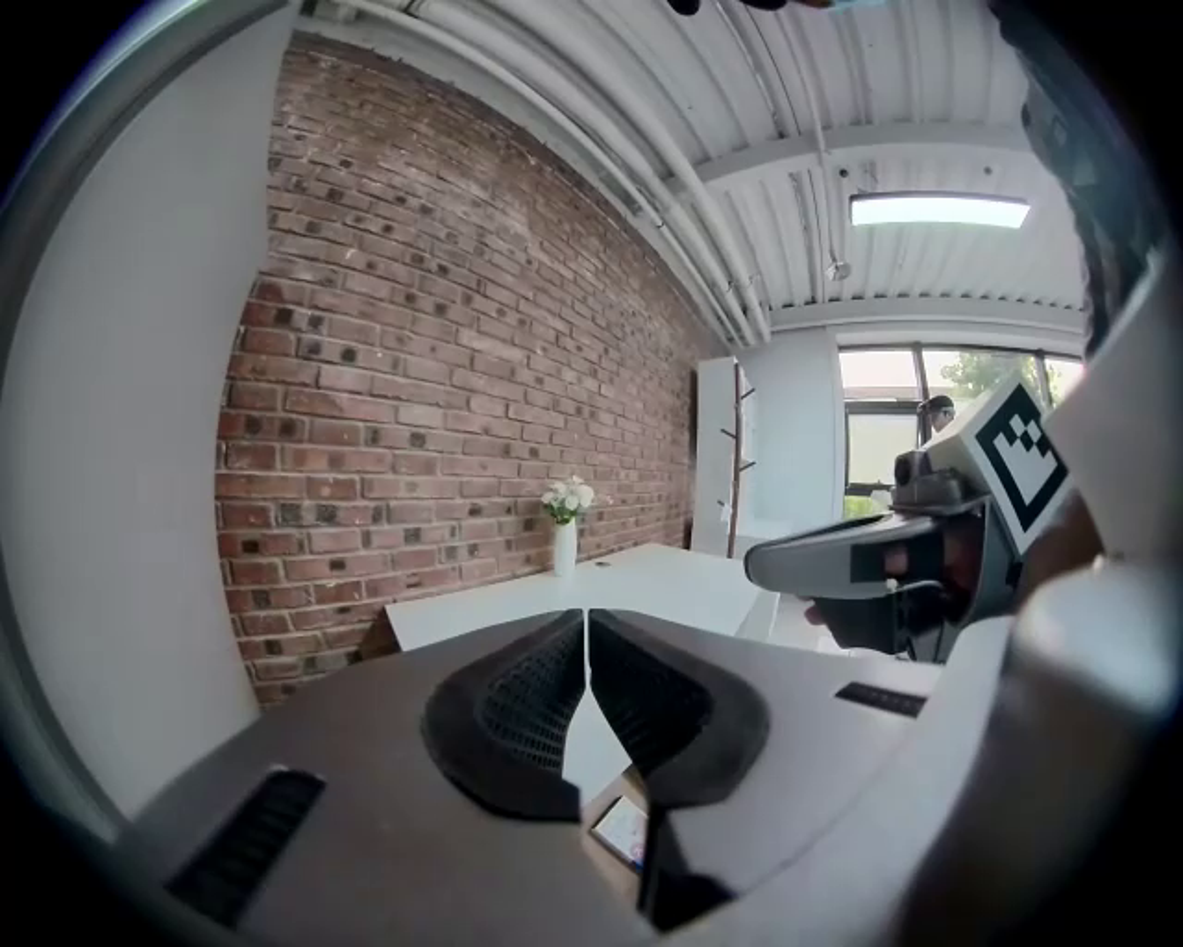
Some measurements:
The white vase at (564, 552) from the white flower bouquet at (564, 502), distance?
Approx. 0.19 m
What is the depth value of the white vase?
Approx. 0.89 m
